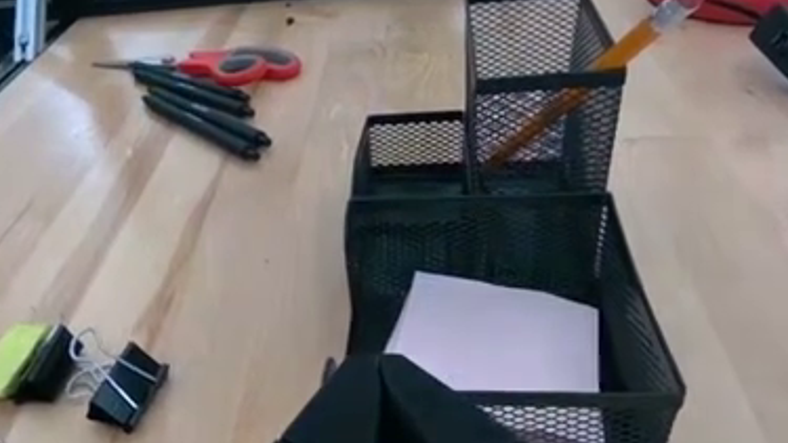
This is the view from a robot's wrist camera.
In terms of the image's left and right, which way does the red-handled scissors near (234, 66) go to reach the organizer near (538, 242)?
A: left
B: right
B
If the red-handled scissors near (234, 66) were pushed to the organizer near (538, 242), would it move closer to the viewer or farther from the viewer?
A: farther
B: closer
B
Is the binder clip near (137, 374) farther from or closer to the camera than the red-handled scissors near (234, 66)? State which.
A: farther
B: closer
B
